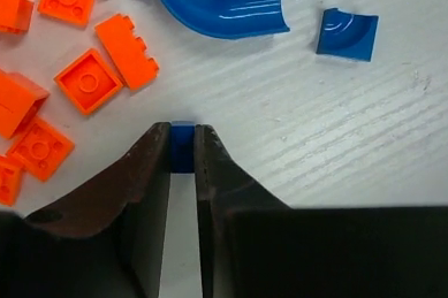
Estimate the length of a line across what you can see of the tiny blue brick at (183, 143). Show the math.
True span ≈ 1.7 cm
Edges: (183, 122), (183, 173)
Span in the image = 173 − 122 = 51 px
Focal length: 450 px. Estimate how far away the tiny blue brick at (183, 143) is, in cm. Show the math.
Distance = focal length × true span / span in the image = 450 × 1.7 / 51 = 15.0 cm
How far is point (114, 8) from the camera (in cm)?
14.9
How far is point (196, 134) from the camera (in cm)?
13.6
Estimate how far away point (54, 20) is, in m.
0.15
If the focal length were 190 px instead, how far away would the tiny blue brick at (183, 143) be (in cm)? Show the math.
Distance = focal length × true span / span in the image = 190 × 1.7 / 51 = 6.3 cm
